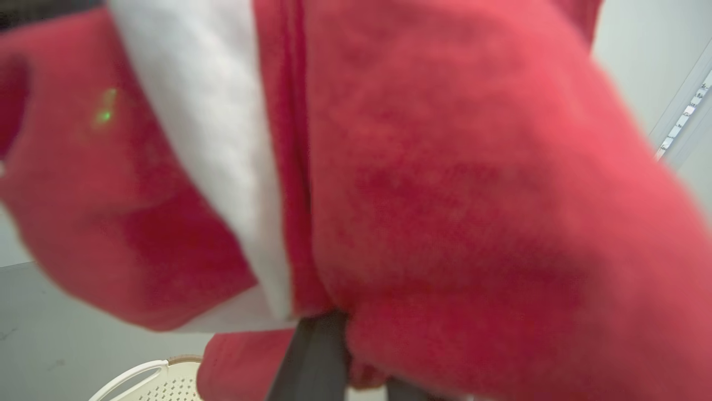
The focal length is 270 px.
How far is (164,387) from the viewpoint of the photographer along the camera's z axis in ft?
1.419

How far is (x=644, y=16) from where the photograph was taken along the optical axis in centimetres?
53.1

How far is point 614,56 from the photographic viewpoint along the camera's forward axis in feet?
1.855

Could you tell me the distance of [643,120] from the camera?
0.562 metres

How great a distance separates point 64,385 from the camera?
1.502 feet

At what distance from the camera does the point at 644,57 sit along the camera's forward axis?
21.38 inches

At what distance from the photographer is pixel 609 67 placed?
1.885 feet

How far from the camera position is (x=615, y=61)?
0.567m
